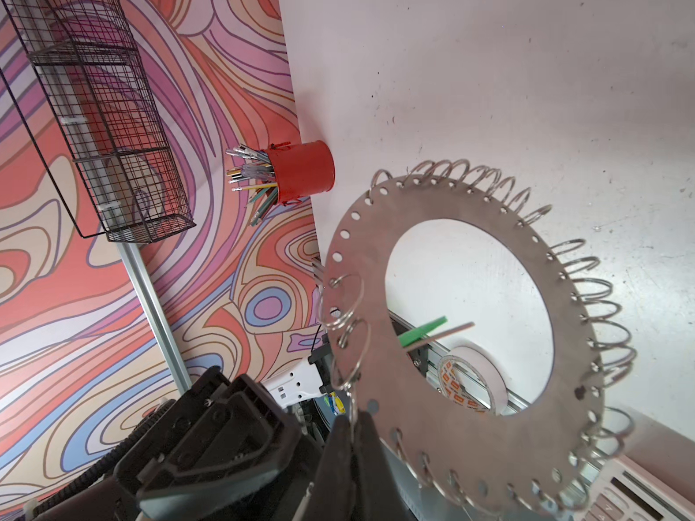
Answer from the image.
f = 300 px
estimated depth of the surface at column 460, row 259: 36.4 cm.
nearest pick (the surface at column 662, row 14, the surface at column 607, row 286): The surface at column 662, row 14.
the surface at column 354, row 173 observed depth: 50.6 cm.
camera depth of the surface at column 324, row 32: 46.4 cm.
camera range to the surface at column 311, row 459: 15.7 cm.
